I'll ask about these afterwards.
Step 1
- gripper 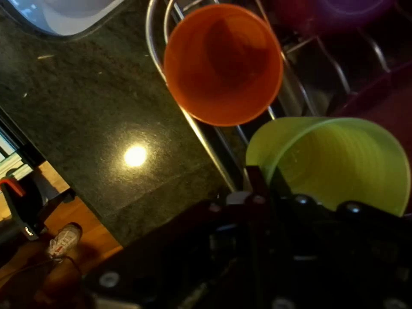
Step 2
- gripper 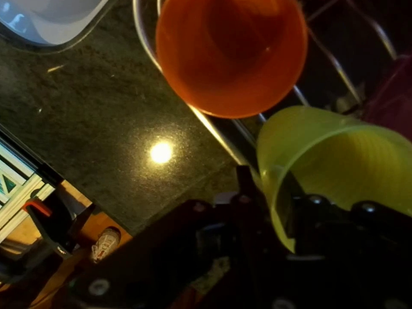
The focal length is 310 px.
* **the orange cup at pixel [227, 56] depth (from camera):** 22.6 centimetres
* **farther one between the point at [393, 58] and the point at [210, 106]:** the point at [393, 58]
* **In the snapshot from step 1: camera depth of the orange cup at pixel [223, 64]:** 26.7 centimetres
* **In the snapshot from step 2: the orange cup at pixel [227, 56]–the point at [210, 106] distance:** 6.3 centimetres
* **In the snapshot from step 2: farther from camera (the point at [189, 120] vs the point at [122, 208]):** the point at [122, 208]
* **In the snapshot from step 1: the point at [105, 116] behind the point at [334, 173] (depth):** 15.9 centimetres
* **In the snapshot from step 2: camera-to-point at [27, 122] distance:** 35.2 centimetres
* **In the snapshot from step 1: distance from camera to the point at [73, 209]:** 159.3 centimetres
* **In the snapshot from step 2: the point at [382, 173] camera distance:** 18.0 centimetres
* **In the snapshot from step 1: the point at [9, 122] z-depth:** 48.4 centimetres
